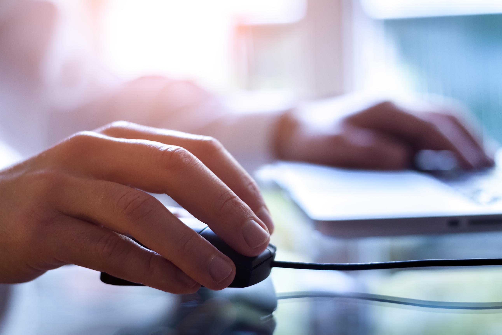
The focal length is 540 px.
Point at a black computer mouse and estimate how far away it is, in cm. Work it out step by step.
Position in the image: (242, 262)
Edge pixels: (102, 273), (273, 257)
Apparent size = √((273 - 102)² + (273 - 257)²) = 172 px
Physical size ≈ 9.8 cm
Distance = focal length × physical size / apparent size = 540 × 9.8 / 172 = 30.8 cm
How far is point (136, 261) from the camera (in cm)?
30.2
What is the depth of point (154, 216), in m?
0.301
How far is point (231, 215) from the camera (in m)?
0.307
